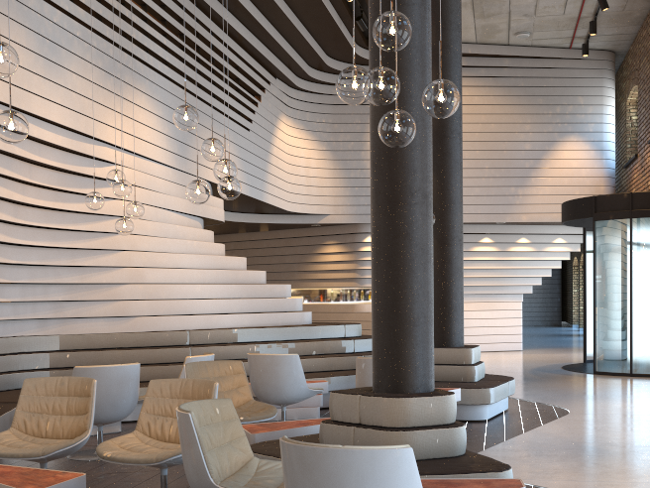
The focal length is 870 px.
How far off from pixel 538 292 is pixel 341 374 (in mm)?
25175

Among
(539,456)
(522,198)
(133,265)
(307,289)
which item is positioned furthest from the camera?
(307,289)

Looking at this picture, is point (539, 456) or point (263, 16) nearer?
point (539, 456)

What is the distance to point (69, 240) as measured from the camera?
29.6 feet

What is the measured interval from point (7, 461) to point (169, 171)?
15.7ft

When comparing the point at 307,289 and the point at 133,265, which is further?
the point at 307,289

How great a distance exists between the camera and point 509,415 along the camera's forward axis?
910 cm

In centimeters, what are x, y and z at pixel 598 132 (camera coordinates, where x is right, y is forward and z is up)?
(552, 1768, 223)

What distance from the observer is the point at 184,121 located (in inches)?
228

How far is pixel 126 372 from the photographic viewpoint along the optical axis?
697cm

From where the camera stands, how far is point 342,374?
32.9 ft

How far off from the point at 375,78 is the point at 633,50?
14871 mm

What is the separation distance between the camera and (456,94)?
3.84 m

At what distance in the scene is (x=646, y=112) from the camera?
15623mm

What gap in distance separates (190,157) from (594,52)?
32.2 feet

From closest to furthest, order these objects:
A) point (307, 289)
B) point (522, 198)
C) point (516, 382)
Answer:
1. point (516, 382)
2. point (522, 198)
3. point (307, 289)

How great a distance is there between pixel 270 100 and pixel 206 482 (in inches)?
481

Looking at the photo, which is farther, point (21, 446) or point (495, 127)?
point (495, 127)

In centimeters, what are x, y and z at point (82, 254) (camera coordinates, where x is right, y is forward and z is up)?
(-253, 922, -12)

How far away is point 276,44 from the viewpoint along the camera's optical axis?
14.7m

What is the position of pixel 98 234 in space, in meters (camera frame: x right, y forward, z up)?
(-2.38, 9.32, 0.09)

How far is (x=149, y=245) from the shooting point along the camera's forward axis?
9946 mm

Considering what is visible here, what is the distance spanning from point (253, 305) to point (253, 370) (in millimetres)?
2804
